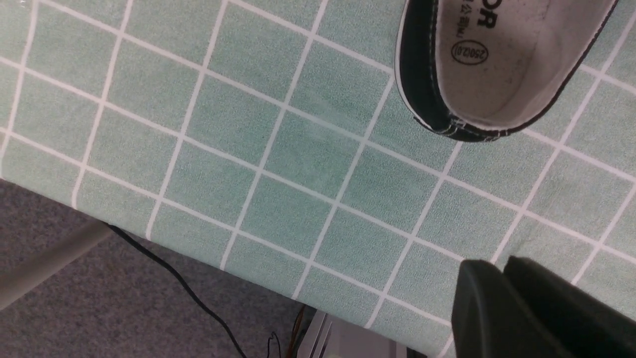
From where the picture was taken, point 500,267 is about 261 mm away.
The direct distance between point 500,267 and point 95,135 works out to 249 mm.
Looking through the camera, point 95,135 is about 265 mm away.
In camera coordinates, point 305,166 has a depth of 259 mm.
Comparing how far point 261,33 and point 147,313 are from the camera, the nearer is point 261,33.
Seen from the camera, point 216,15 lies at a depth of 246 mm.
